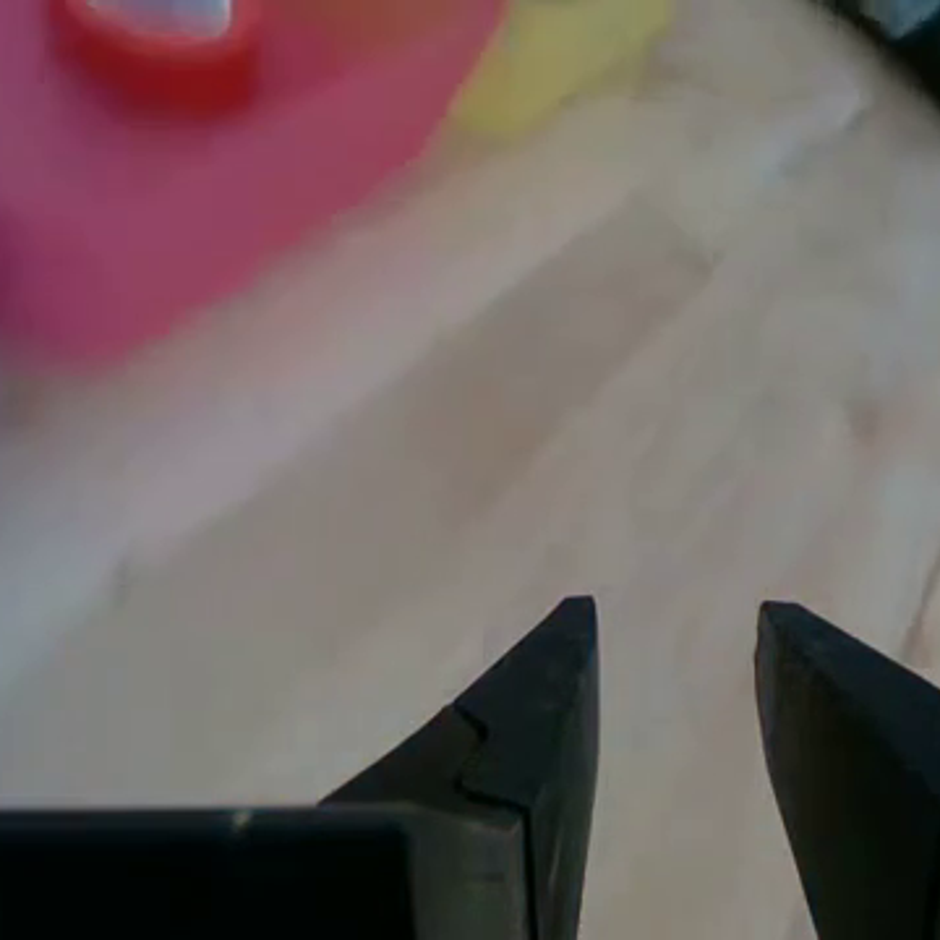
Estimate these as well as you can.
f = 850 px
Query: How far away from the fingertips is the yellow bin near (567, 40)? In cm, please. Format: JSON
Result: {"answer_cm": 29.4}
